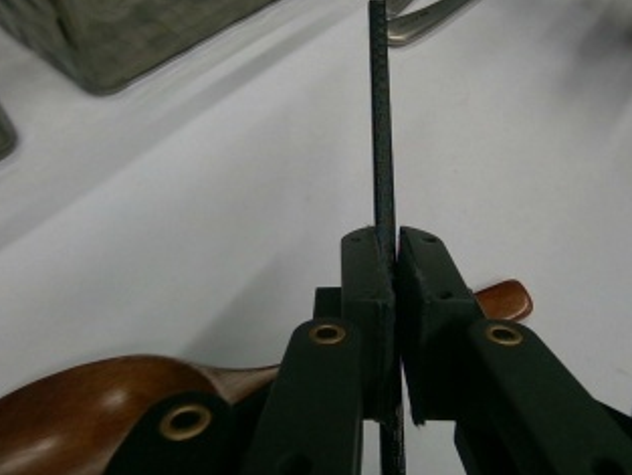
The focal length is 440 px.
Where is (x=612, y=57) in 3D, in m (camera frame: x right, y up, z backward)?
(0.198, 0.120, -0.275)

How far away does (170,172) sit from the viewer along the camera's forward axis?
17.5 cm

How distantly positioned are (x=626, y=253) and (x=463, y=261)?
0.286 ft

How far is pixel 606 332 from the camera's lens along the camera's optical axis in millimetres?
171

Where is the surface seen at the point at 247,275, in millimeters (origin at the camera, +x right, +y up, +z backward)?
(-24, -14, -159)

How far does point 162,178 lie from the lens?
0.17 meters

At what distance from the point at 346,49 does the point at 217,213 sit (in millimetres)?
121

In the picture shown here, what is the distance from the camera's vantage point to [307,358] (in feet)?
0.21

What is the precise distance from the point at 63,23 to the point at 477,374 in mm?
175

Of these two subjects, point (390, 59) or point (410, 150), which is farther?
point (390, 59)

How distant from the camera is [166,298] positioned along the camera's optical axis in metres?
0.15

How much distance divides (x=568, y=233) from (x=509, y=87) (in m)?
0.09

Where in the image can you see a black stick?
(380,116)

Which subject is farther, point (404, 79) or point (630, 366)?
point (404, 79)

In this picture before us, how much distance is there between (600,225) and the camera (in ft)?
0.66

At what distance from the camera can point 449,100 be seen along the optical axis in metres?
0.22

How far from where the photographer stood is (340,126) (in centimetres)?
20.2

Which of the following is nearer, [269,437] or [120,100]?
[269,437]
